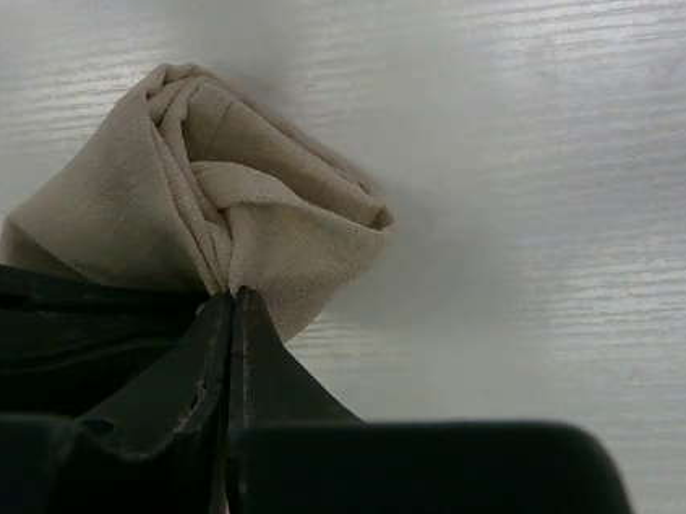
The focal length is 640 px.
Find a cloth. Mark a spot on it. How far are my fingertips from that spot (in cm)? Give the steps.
Where the fingertips would meet: at (236, 308), depth ≈ 14.9 cm
Cloth: at (197, 192), depth ≈ 15.8 cm
Ahead = object depth − fingertip depth = 15.8 − 14.9 = 0.9 cm
Right of the fingertips ≈ -1.0 cm
Down from the fingertips ≈ -2.7 cm
Distance = √(ahead² + right² + down²) = √(0.9² + (-1.0)² + (-2.7)²) = 3.0 cm
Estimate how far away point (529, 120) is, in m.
0.161
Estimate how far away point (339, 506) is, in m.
0.031
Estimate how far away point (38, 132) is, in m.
0.198
